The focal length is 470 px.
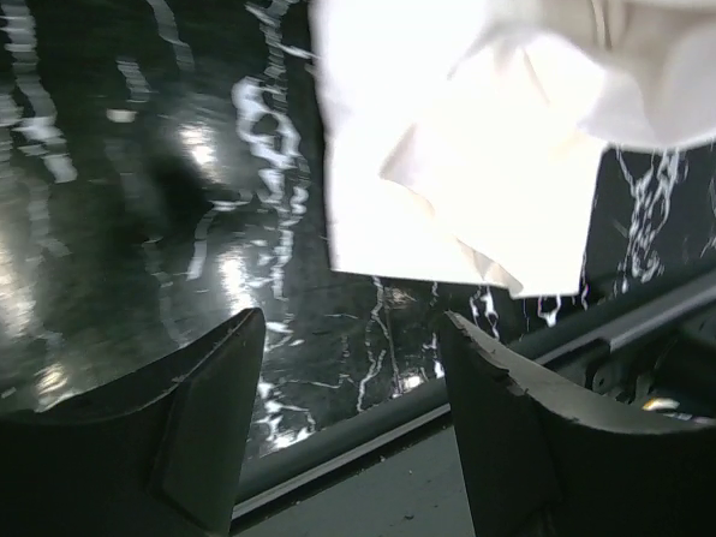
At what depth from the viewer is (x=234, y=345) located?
114 millimetres

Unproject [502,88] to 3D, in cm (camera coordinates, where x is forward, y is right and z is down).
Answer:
(25.6, 8.0, -9.9)

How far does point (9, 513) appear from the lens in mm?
46

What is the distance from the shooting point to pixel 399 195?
265mm

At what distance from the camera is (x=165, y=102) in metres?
0.202

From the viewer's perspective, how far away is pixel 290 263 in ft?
0.815

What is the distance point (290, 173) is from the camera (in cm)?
23.6

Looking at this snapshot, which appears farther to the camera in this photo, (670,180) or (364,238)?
(670,180)

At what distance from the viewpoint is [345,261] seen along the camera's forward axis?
0.854 ft

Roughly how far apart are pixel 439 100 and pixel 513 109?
0.145 feet

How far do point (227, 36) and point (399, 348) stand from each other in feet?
0.650

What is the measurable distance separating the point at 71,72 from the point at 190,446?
0.171 m

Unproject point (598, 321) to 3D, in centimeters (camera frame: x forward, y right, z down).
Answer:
(38.8, 20.0, 4.4)

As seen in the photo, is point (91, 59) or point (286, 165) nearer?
point (91, 59)

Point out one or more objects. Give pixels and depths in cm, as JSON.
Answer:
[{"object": "white cloth", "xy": [452, 154], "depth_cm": 26.8}]

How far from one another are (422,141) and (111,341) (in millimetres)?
189

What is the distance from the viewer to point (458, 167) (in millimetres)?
272

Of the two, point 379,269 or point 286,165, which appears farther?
point 379,269
